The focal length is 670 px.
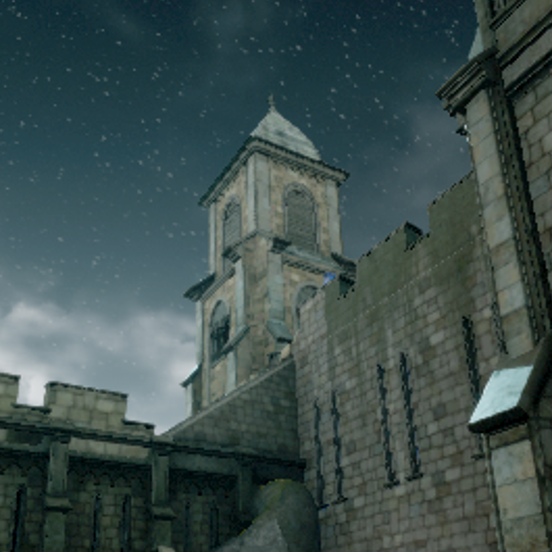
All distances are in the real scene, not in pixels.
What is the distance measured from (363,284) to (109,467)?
30.8ft

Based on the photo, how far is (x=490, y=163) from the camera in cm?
1194

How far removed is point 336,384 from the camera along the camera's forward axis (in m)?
20.7

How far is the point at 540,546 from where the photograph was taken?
27.1 ft

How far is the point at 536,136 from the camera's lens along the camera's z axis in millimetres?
11943

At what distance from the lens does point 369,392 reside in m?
19.2

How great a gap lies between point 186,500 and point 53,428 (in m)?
4.46

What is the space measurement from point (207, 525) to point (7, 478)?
19.0 ft

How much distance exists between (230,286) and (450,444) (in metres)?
16.5

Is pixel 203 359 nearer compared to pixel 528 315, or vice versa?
pixel 528 315

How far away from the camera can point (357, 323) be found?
20.6m

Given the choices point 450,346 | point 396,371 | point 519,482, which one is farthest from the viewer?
point 396,371

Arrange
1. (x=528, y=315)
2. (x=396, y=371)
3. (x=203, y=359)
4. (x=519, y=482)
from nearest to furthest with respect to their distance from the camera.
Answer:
(x=519, y=482) < (x=528, y=315) < (x=396, y=371) < (x=203, y=359)

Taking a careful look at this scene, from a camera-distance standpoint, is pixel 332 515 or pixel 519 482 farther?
pixel 332 515

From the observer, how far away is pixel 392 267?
19.9 meters

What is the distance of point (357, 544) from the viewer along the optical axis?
1752 centimetres

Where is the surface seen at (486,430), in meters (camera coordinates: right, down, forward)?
(3.02, 2.27, 9.48)

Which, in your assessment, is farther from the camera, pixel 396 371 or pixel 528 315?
pixel 396 371

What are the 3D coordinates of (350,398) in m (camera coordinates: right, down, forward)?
(2.24, 3.82, 19.87)

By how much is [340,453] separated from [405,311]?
4.63 meters

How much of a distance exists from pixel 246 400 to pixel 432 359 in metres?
6.61

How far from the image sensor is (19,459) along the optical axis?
16.6m

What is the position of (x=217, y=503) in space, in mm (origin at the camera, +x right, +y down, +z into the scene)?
(-1757, 6845, 18986)
